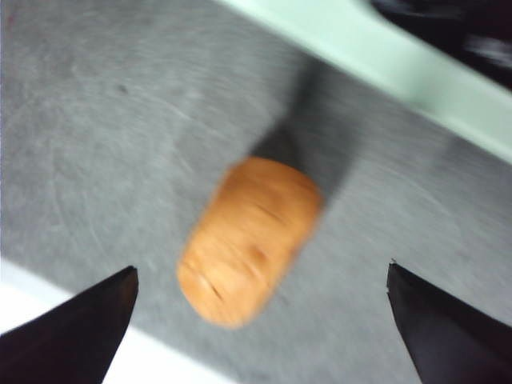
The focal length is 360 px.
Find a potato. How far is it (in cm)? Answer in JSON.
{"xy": [249, 238], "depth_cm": 15.4}
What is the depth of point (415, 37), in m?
0.114
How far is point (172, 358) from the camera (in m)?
0.246
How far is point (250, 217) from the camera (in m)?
0.152
